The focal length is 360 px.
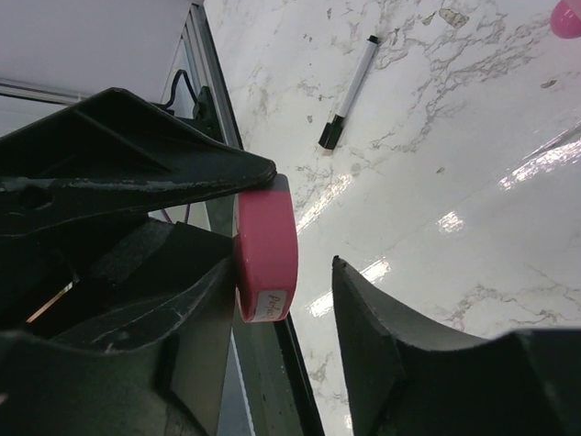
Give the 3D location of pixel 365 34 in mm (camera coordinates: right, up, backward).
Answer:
(67, 163, -316)

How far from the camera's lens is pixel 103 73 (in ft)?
2.580

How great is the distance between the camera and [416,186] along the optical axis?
0.272 metres

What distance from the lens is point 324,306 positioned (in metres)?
0.363

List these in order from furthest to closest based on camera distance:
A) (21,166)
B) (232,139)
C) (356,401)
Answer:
(232,139), (21,166), (356,401)

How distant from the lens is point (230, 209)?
0.539m

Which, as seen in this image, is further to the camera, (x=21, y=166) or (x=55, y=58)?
(x=55, y=58)

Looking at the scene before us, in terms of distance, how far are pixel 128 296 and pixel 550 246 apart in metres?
0.221

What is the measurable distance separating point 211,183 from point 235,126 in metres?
0.433

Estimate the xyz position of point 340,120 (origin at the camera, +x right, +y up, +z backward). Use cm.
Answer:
(4.6, 9.1, -33.4)

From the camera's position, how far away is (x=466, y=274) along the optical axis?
9.40 inches

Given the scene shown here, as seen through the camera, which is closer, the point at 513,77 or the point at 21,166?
the point at 21,166

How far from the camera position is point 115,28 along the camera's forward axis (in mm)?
710

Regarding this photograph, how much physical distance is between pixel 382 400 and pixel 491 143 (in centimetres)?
20.5

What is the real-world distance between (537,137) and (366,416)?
0.194 metres

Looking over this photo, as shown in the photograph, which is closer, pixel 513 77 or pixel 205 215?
pixel 513 77

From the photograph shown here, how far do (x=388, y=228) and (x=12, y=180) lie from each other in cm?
25.0

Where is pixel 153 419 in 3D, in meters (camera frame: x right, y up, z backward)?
(-0.025, -0.036, -0.064)

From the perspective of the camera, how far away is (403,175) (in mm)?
282

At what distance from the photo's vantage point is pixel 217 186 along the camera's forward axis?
132 mm

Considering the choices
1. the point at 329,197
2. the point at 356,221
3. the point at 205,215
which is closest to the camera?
the point at 356,221

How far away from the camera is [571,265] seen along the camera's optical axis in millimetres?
191

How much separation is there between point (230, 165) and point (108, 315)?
7.8 centimetres
